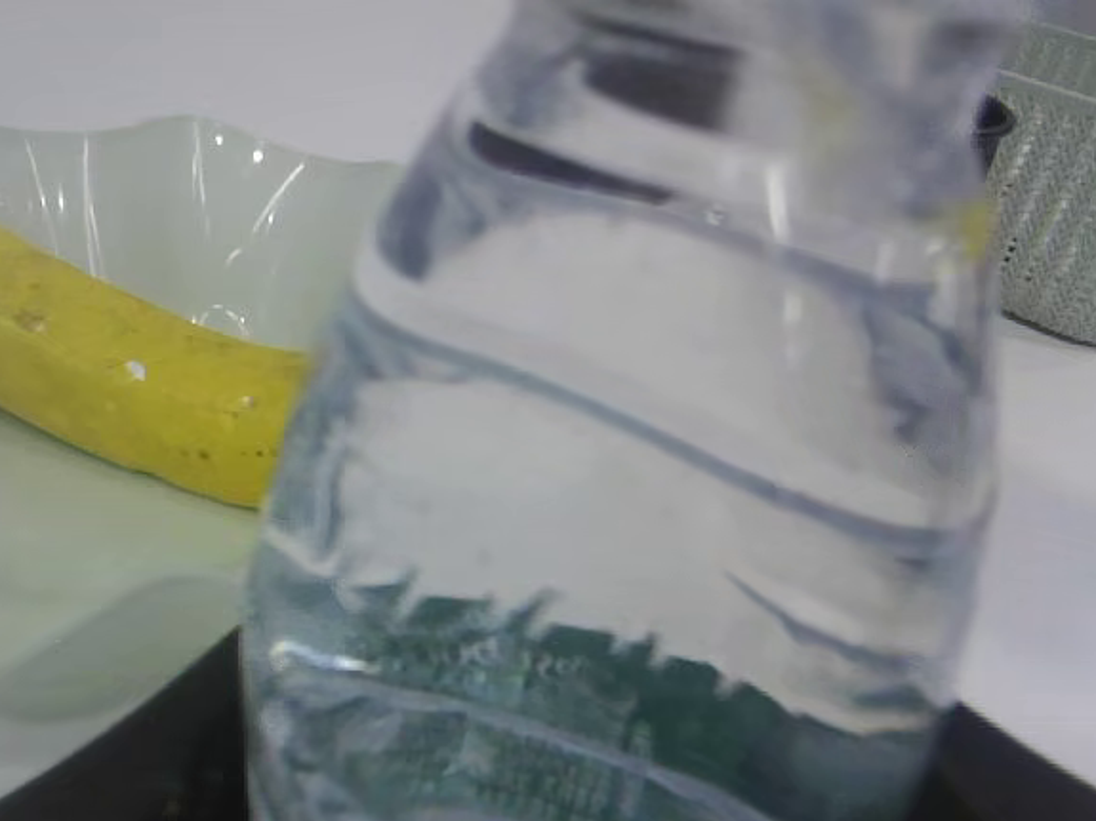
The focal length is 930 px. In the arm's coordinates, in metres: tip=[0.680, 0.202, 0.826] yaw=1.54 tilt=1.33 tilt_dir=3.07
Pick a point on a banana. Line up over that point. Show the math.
Banana: pixel (178, 400)
Spot straight below the gripper: below the picture
Gap right in the picture ≈ -0.081 m
Gap up in the picture ≈ 0.110 m
Picture right, in the arm's axes = (cos(yaw), sin(yaw)) = (cos(1.54), sin(1.54)) = (0.031, 1.000)
Picture up, in the arm's axes = (-sin(yaw), cos(yaw)) = (-1.000, 0.031)
Move = gap right * picture right + gap up * picture up = -0.081 * (0.031, 1.000) + 0.110 * (-1.000, 0.031) = (-0.113, -0.078) m
Goal = tip + move = (0.680, 0.202) + (-0.113, -0.078) = (0.567, 0.124) m
Distance to move = sqrt((-0.113)^2 + (-0.078)^2) = 0.137 m
Lined up before moving (within 0.02 m)? 0.137 >= 0.02, so no
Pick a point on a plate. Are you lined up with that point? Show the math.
Plate: pixel (77, 576)
Spot straight below the gripper: below the picture
Gap right in the picture ≈ -0.093 m
Gap up in the picture ≈ 0.074 m
Picture right, in the arm's axes = (cos(yaw), sin(yaw)) = (cos(1.54), sin(1.54)) = (0.031, 1.000)
Picture up, in the arm's axes = (-sin(yaw), cos(yaw)) = (-1.000, 0.031)
Move = gap right * picture right + gap up * picture up = -0.093 * (0.031, 1.000) + 0.074 * (-1.000, 0.031) = (-0.077, -0.091) m
Goal = tip + move = (0.680, 0.202) + (-0.077, -0.091) = (0.603, 0.111) m
Distance to move = sqrt((-0.077)^2 + (-0.091)^2) = 0.119 m
Lined up (within 0.02 m)? 0.119 >= 0.02, so no
